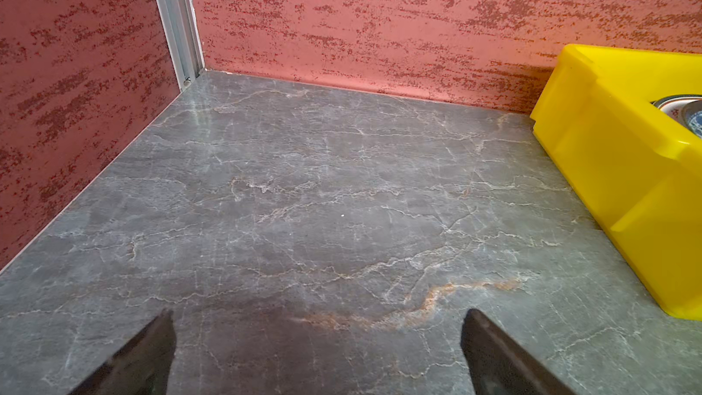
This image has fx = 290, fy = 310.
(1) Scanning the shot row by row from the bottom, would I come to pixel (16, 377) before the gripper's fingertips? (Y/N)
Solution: Y.
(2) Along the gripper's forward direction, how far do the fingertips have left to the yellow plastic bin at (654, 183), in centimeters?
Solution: 12.1 centimeters.
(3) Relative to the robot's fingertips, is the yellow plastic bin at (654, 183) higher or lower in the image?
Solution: Higher.
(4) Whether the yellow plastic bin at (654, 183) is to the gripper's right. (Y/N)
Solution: Y.
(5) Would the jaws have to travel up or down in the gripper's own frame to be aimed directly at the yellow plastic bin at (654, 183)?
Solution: Down.
